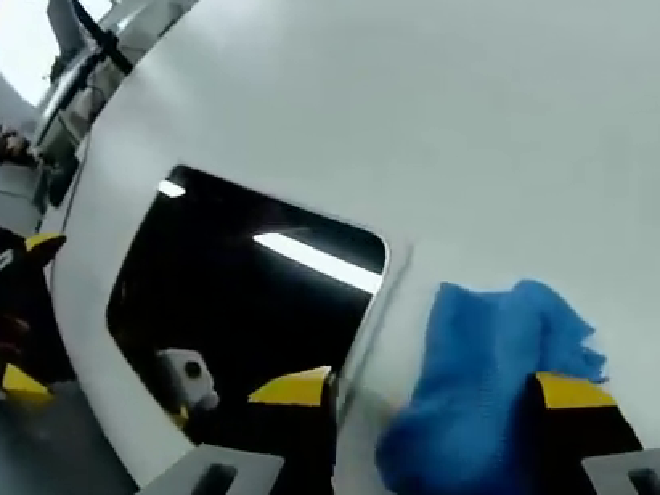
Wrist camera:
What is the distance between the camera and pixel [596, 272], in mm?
The depth is 119mm.
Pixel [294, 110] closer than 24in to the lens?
yes
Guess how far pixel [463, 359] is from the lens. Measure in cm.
Close to 12.1cm.
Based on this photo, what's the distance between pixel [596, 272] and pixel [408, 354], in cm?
roughly 9.6cm
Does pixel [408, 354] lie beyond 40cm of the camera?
no
